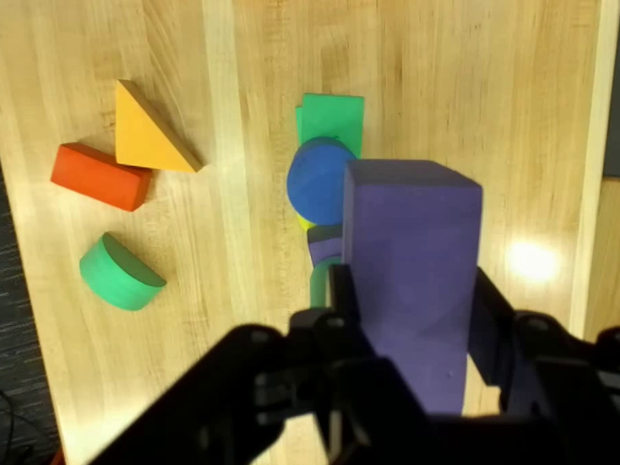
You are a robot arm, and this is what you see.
Which direction, right or left, would a robot push the red block @ <99, 177> to get it to the purple block @ <410, 237>?
right
If the robot picked up the purple block @ <410, 237>, would it need to carry it left or right to reach the orange triangle @ <149, 136>?
left
The purple block @ <410, 237> is where the green half-round @ <118, 276> has to end up. Which way does it move, left or right?
right
Is the green half-round @ <118, 276> narrow enough to be grasped by fingers that can open only to 0.025 meters? (yes/no)
no
